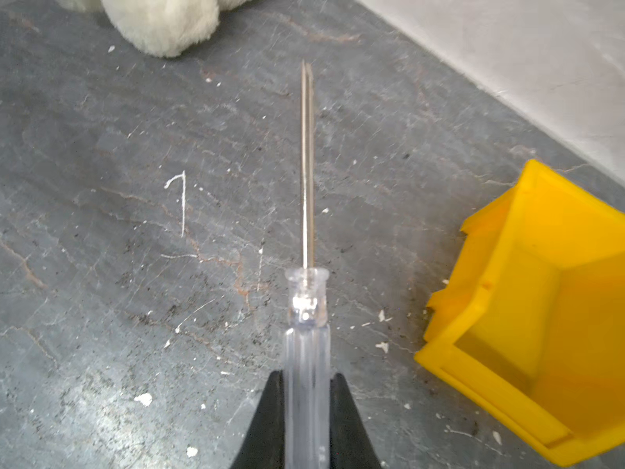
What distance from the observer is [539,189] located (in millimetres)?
224

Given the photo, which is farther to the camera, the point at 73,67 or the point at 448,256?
the point at 73,67

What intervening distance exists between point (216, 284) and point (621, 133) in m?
0.501

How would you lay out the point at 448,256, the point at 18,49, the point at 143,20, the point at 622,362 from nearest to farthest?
the point at 622,362
the point at 448,256
the point at 143,20
the point at 18,49

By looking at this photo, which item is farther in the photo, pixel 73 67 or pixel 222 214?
pixel 73 67

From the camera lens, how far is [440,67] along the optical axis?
0.368m

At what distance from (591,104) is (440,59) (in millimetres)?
193

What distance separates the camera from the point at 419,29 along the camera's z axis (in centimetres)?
39.6

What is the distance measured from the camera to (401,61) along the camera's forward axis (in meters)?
0.366

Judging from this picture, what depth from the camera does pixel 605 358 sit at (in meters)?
0.191

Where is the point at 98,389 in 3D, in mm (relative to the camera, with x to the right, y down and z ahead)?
(-165, 111, 205)

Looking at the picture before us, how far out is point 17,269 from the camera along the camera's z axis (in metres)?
0.231

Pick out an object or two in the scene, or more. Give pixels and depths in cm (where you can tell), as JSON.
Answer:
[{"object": "floor", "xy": [93, 308], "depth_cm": 22.4}, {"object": "yellow bin", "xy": [600, 308], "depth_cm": 21.4}, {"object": "screwdriver", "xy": [307, 308]}]

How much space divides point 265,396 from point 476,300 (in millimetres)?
159

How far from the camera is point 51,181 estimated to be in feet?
0.855

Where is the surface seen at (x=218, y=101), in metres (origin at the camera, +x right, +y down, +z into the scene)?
(-0.111, -0.146, 0.312)

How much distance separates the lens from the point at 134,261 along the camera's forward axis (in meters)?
0.240

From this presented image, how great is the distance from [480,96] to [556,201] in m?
0.199
